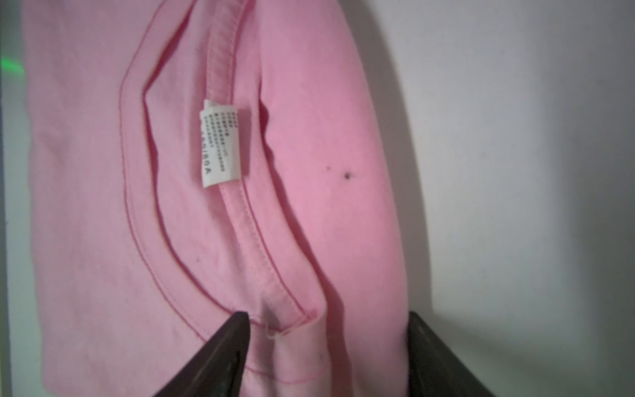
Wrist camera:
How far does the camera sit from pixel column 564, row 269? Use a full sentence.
In this image, the depth of pixel column 564, row 269 is roughly 75 millimetres.
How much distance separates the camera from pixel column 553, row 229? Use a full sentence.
Relative to the camera, pixel column 553, row 229 sits at a depth of 75 millimetres.
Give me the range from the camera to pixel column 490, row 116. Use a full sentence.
The photo places pixel column 490, row 116 at a depth of 79 millimetres.
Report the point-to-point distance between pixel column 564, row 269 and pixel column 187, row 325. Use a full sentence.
The vector from pixel column 564, row 269 to pixel column 187, row 325 has a length of 157 millimetres.
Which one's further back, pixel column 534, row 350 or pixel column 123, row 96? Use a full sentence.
Of pixel column 534, row 350 and pixel column 123, row 96, the one farther from the camera is pixel column 123, row 96.
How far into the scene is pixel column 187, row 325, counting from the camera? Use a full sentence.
The distance between the lens and pixel column 187, row 325 is 110 millimetres.
